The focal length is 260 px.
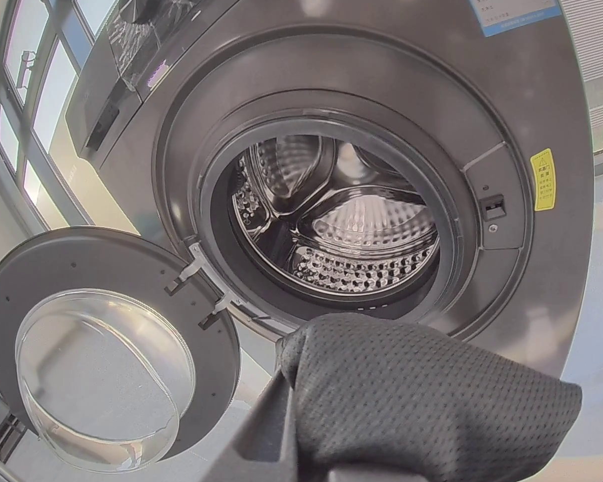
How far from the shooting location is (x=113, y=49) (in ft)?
0.677

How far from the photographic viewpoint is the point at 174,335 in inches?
14.36

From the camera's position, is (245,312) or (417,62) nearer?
(417,62)

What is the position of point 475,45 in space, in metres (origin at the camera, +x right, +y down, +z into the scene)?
(0.119, -0.132, 0.127)

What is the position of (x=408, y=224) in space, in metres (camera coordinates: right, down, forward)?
(0.236, -0.035, 0.549)

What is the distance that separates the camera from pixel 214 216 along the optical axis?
33.4 centimetres

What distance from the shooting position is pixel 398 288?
0.373 meters

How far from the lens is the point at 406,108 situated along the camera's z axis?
0.591ft

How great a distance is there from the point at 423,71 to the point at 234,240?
0.332m

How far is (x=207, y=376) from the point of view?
15.70 inches

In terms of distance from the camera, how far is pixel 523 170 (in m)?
0.163

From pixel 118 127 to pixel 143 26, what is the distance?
14.2 centimetres

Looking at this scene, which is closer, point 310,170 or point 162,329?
point 162,329

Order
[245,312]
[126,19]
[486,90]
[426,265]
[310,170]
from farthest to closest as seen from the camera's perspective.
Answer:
[310,170] → [245,312] → [426,265] → [126,19] → [486,90]

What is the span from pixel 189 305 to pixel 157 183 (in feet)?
0.601

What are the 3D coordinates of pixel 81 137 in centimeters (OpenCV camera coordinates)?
(-33.4, -15.1, 30.1)

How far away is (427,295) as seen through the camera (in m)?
0.281

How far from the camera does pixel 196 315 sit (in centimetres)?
37.5

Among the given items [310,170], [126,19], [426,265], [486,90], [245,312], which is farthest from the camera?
[310,170]

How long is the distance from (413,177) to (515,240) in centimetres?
12.0

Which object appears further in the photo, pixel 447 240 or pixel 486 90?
pixel 447 240

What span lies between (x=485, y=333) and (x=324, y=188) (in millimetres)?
415

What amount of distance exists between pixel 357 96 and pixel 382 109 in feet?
0.074
